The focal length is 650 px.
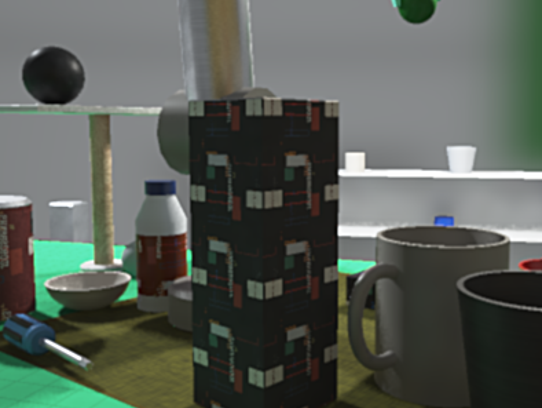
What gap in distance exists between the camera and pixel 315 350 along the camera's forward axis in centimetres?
40.5

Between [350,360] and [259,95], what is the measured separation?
0.230 m

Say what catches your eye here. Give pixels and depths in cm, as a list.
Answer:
- bottle (160, 244): 62.6 cm
- ball (417, 3): 90.5 cm
- mug (421, 309): 40.6 cm

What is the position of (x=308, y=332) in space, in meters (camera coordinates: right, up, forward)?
(0.023, -0.079, 0.399)

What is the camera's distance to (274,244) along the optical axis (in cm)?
37.1

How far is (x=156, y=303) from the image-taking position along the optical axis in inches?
24.93

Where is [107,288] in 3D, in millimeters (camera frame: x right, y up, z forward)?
(-154, -80, 629)

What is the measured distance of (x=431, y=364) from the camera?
16.05 inches

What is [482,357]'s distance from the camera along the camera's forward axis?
1.014ft

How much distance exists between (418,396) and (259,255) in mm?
146

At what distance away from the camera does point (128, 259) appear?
76.7 centimetres

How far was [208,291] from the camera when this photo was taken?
1.323 feet

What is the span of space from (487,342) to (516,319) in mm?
22

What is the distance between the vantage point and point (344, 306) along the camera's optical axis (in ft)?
2.105
